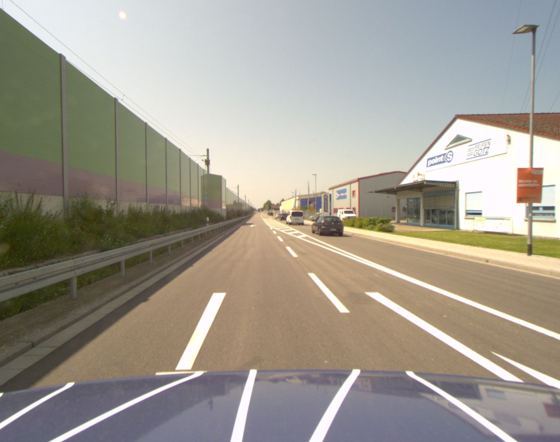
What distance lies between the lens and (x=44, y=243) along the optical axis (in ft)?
20.7

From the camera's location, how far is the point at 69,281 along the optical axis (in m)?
4.99

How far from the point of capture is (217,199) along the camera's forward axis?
4080 cm

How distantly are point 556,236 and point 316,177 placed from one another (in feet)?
112

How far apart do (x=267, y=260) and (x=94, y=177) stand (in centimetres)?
733

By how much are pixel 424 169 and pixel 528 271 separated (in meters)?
21.7

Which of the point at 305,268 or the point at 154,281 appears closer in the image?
the point at 154,281

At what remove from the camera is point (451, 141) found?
25190mm

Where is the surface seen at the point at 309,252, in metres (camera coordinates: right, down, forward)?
(1.12, 1.32, 12.73)

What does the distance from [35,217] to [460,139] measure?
29.6 metres

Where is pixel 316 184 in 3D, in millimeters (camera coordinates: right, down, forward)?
(5572, -5821, 49210)

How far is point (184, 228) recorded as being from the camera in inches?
783

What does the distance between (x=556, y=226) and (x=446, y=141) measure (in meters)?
11.2

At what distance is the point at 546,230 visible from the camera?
1749 cm

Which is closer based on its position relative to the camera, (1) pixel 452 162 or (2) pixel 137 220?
(2) pixel 137 220

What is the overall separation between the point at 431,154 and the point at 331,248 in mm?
18650

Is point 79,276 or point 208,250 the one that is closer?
point 79,276

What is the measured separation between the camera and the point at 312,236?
819 inches

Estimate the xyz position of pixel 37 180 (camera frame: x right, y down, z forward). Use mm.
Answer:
(-6971, -1172, 8136)

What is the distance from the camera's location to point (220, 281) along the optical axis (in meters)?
7.56

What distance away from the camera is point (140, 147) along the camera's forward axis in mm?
15647

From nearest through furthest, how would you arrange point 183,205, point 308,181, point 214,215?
point 183,205, point 214,215, point 308,181

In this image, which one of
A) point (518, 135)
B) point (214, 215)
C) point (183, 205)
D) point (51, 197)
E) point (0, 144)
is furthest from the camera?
point (214, 215)
